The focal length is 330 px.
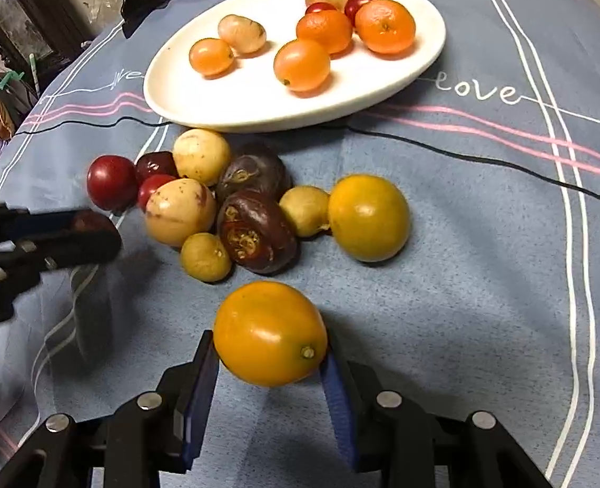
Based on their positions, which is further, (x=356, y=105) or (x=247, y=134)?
(x=247, y=134)

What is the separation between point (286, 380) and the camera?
96mm

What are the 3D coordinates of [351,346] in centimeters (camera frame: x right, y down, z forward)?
(2.4, 4.6, 14.1)

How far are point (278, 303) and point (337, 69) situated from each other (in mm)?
195

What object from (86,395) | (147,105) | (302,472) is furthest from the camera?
(147,105)

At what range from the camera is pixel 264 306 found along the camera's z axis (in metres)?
0.10

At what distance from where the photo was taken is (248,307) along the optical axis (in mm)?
99

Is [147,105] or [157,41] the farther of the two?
[157,41]

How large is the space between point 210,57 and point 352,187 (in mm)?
182

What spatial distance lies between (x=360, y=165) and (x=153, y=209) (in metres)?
0.12

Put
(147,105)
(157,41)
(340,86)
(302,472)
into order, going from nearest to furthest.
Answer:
(302,472)
(340,86)
(147,105)
(157,41)

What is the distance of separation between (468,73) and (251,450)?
0.914ft

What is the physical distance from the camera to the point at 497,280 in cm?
13.6

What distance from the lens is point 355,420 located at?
7.0 cm

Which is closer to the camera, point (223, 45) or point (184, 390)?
point (184, 390)

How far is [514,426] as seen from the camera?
0.10m

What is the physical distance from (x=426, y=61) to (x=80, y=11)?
172.8cm

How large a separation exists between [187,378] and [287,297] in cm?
4.0

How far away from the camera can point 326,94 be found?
209 millimetres

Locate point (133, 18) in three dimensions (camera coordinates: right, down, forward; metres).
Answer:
(-0.280, -0.404, 0.410)

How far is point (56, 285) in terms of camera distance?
19.9 cm

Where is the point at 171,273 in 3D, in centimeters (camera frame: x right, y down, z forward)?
(-7.6, 1.7, 18.2)

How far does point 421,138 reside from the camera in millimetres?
181
